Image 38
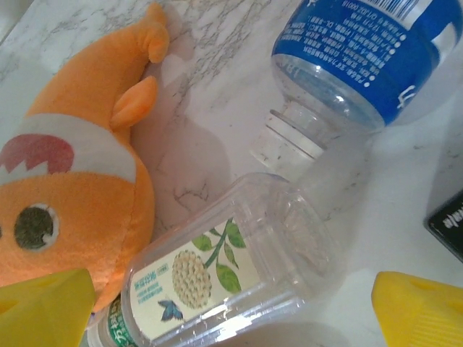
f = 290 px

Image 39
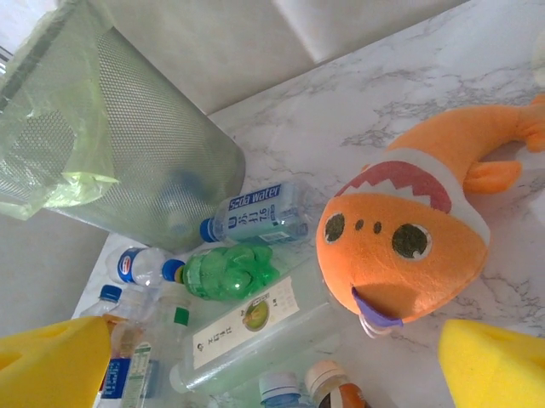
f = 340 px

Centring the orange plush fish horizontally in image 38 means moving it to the right.
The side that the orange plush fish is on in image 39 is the right.
